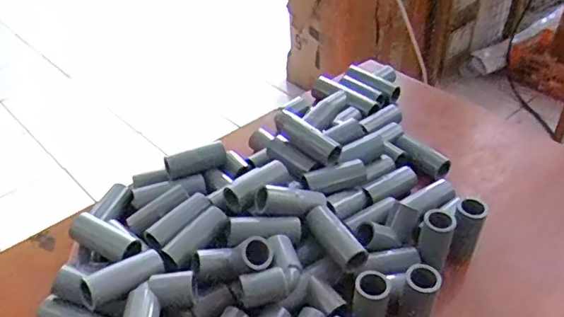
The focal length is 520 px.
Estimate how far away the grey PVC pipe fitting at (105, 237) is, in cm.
51.2
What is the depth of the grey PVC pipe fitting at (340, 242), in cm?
51.6
